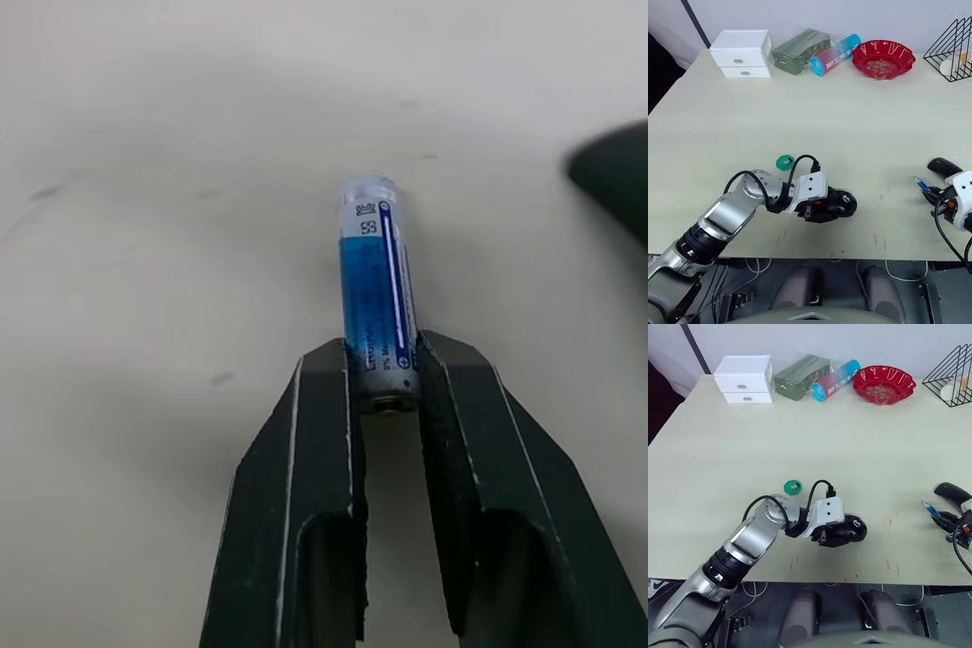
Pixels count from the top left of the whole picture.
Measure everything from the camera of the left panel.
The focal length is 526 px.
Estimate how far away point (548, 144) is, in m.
0.13
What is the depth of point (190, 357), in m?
0.11
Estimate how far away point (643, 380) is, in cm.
10.0
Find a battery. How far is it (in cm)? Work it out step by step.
Location: (374, 312)
Endpoints: (341, 296), (410, 291)
Size in pixels = sqrt((410 - 341)^2 + (296 - 291)^2) = 69 px
True size ≈ 1.3 cm
Distance = focal length * true size / size in pixels = 526 * 1.3 / 69 = 9.9 cm
